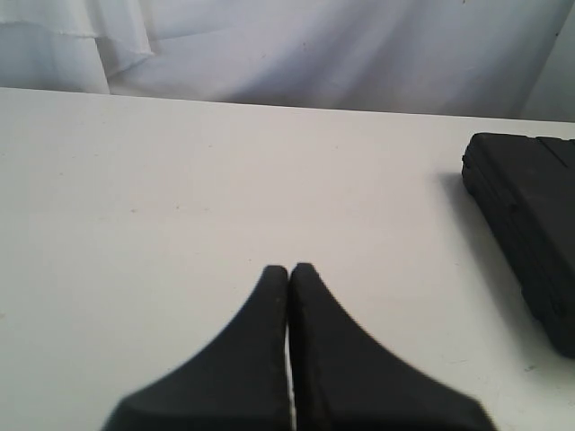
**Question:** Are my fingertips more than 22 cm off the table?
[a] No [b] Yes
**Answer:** a

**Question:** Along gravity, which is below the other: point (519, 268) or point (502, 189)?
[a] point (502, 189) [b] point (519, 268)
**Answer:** b

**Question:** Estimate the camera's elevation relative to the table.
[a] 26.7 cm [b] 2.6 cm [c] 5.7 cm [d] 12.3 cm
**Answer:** a

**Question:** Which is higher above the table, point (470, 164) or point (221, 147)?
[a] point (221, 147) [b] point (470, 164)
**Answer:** b

